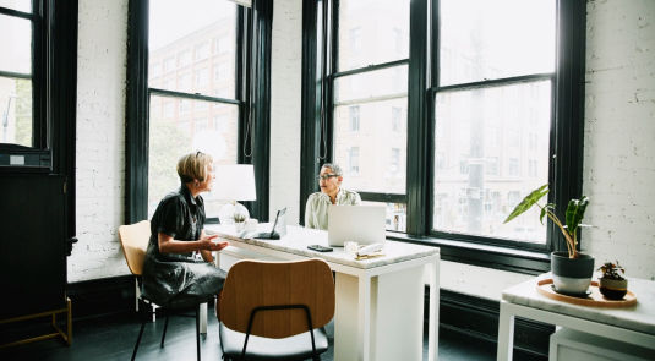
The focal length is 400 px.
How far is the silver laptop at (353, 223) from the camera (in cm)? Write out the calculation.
Edges: (327, 225), (385, 225)
True size ≈ 34.1 cm
Size in pixels = 385 − 327 = 58 px
Depth = focal length × true size ÷ size in pixels = 400 × 34.1 ÷ 58 = 235.2 cm
